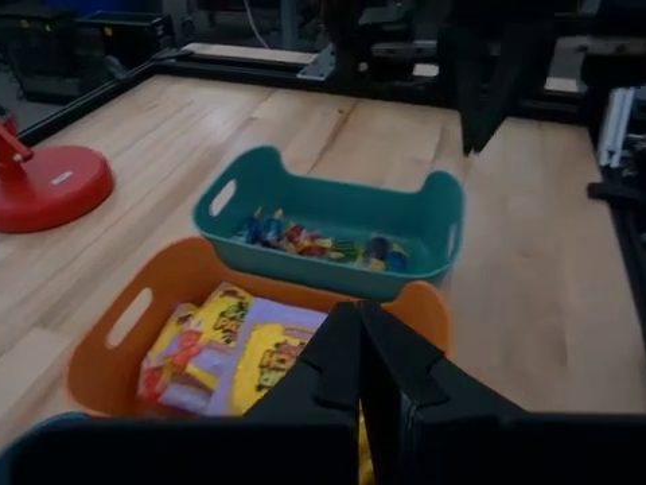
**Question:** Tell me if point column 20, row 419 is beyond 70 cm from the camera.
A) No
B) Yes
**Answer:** A)

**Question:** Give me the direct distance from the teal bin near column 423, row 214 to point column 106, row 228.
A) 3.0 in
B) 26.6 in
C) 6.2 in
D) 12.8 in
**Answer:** D)

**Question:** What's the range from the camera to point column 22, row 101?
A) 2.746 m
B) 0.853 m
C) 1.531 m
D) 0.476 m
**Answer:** A)

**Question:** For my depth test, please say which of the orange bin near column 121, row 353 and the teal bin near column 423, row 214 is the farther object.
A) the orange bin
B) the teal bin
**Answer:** B)

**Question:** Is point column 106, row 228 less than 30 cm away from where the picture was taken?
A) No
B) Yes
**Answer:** A)

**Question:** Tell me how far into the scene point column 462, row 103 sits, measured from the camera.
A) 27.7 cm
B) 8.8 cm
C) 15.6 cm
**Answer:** A)

